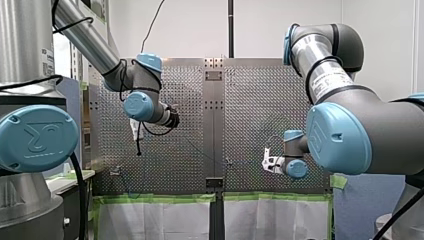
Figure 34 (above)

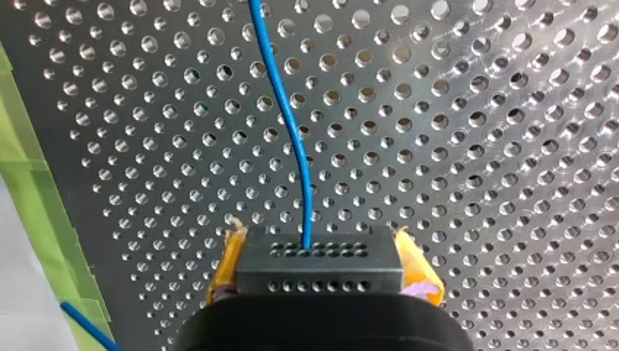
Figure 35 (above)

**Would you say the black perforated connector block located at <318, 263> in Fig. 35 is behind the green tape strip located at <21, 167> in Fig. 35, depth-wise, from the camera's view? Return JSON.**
{"answer": false}

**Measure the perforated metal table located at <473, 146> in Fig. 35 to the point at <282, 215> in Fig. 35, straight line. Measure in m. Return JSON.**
{"answer_m": 0.130}

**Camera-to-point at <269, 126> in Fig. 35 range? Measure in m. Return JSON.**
{"answer_m": 0.267}

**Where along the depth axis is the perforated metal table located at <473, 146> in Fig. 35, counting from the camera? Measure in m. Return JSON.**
{"answer_m": 0.261}

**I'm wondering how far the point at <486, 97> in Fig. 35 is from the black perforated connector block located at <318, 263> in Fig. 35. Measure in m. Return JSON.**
{"answer_m": 0.184}

